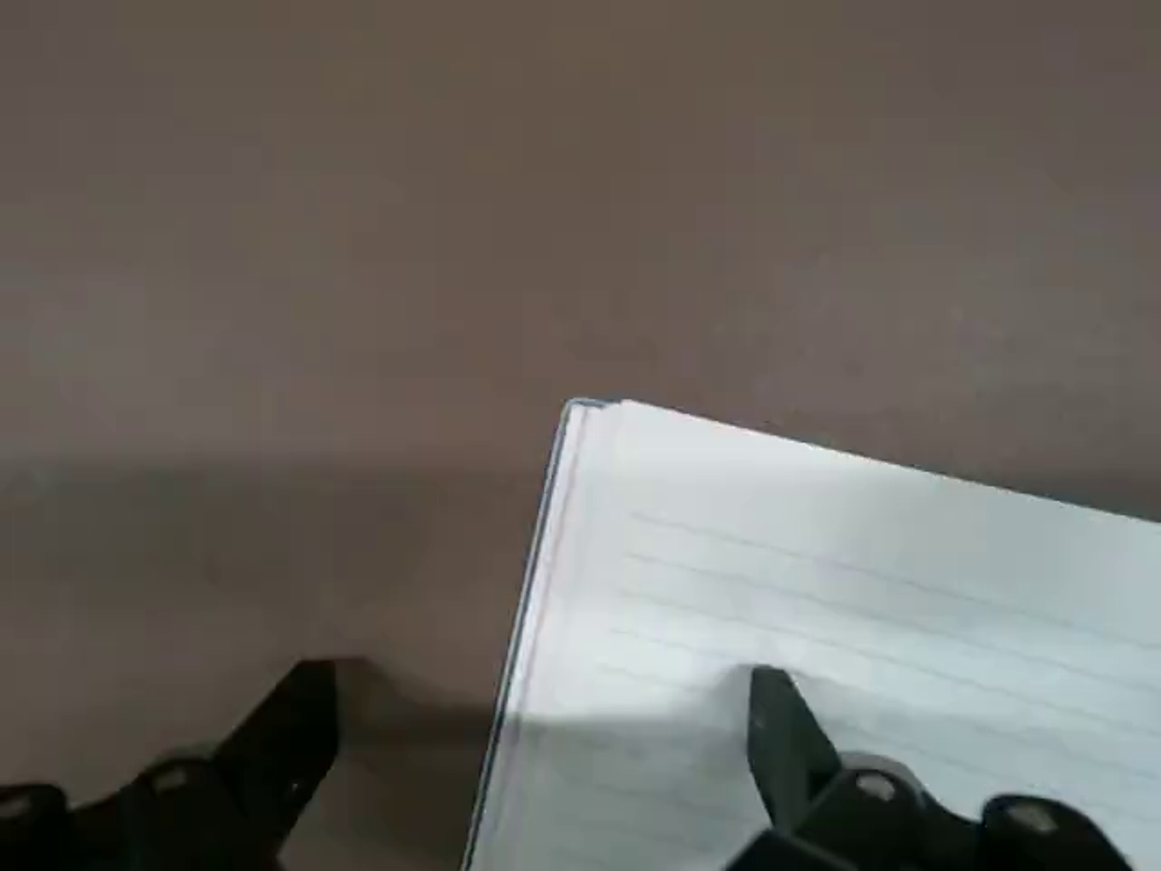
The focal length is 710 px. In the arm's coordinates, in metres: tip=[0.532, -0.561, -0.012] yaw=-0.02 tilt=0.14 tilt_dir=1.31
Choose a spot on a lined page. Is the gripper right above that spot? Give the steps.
Lined page: at (871, 581)
Going straight down, the gripper lands at: (546, 673)
Offset right in the image ~ 0.066 m
Offset up in the image ~ 0.023 m
Image right, in the arm's axes = (cos(yaw), sin(yaw)) = (cos(-0.02), sin(-0.02)) = (1.000, -0.020)
Image up, in the arm's axes = (-sin(yaw), cos(yaw)) = (0.020, 1.000)
Move = offset right * image right + offset up * image up = 0.066 * (1.000, -0.020) + 0.023 * (0.020, 1.000) = (0.066, 0.022) m
New position = tip + move = (0.532, -0.561) + (0.066, 0.022) = (0.598, -0.539) m
Distance to move = sqrt(0.066**2 + 0.022**2) = 0.070 m
Lined up (within 0.02 m)? 0.070 >= 0.02, so no
